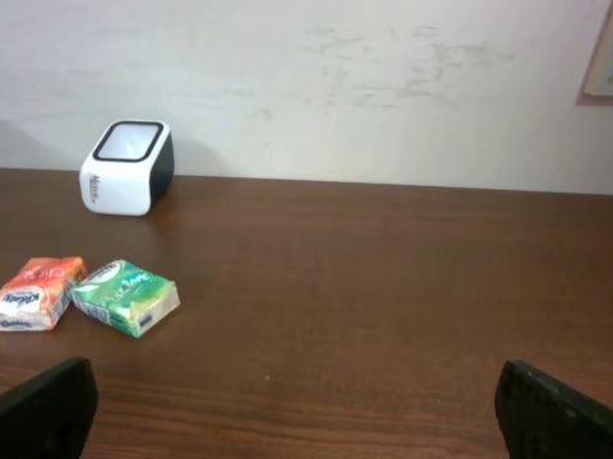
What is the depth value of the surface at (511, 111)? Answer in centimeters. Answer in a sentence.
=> In camera coordinates, the surface at (511, 111) has a depth of 57.9cm.
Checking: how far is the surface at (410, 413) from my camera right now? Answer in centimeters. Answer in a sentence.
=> The estimated depth of the surface at (410, 413) from the camera is 28.4cm.
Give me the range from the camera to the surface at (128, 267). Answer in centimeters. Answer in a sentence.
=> From the viewpoint of this photo, the surface at (128, 267) is 37.2cm away.
